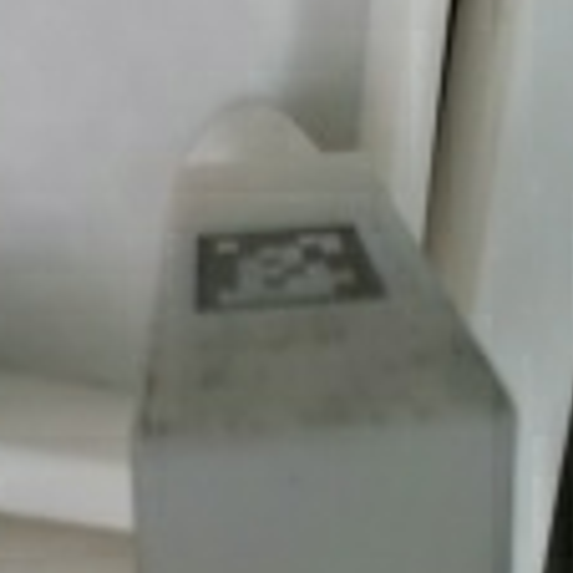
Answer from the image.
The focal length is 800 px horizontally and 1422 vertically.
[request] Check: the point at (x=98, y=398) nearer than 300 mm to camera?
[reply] yep
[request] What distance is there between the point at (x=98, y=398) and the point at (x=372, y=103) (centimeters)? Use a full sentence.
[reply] The distance of the point at (x=98, y=398) from the point at (x=372, y=103) is about 6.1 cm.
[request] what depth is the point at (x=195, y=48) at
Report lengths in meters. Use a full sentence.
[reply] The camera sees the point at (x=195, y=48) at a depth of 0.153 m.
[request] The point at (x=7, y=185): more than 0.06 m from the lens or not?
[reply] yep
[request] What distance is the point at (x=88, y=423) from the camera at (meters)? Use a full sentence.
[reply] Seen from the camera, the point at (x=88, y=423) lies at a depth of 0.144 m.
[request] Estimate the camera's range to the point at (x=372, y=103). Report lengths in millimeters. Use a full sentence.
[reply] Seen from the camera, the point at (x=372, y=103) lies at a depth of 153 mm.
